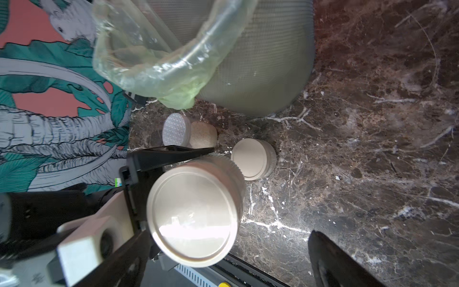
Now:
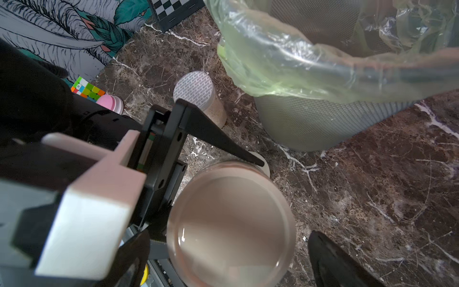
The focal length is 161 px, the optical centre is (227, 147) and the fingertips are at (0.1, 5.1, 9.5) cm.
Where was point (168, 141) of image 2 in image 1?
[138, 185]
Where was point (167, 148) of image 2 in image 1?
[140, 189]
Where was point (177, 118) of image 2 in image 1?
[133, 166]
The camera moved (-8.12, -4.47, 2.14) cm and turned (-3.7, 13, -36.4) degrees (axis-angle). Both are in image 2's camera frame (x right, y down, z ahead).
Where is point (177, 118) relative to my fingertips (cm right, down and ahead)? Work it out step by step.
Same point in image 1: (133, 166)
Lens distortion: small
Corrected for the turn = (133, 166) rotated by (3.7, -13, 36.4) degrees = (89, 75)
Parallax in x = 89 - 177 = -88 px
Pixels from centre = 89 - 227 = -138 px
Depth = (focal length · move right - pixels from centre · move ahead) / parallax = (161 · (-8.12) - (-138) · 2.14) / (-88) = (-1307.32 - (-295.32)) / (-88) = -1012 / (-88) = 11.5 cm
Right of the camera = (x - centre x) · depth / focal length = (177 - 227) · 11.5 / 161 = -3.6 cm
Down from the camera = (y - centre y) · depth / focal length = (118 - 147) · 11.5 / 161 = -2.1 cm
Offset = (right, down, depth) - fingertips = (-3.6, -2.1, 11.5) - (0.1, 5.1, 9.5) = (-3.7, -7.2, 2.0) cm
Between the fingers? no
